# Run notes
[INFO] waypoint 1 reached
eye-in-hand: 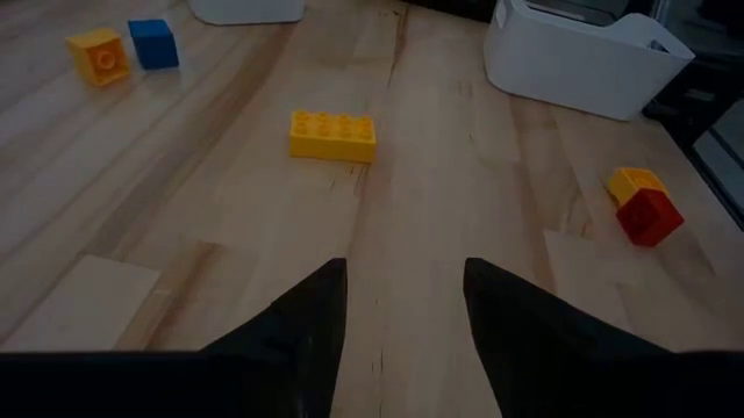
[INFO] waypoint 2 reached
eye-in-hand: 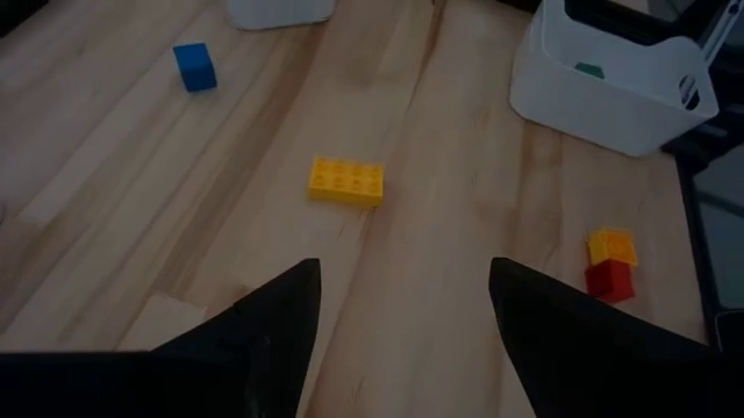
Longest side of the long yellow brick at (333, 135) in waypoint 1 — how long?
6.4 centimeters, roughly.

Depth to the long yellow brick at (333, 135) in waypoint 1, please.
Roughly 28.0 centimeters.

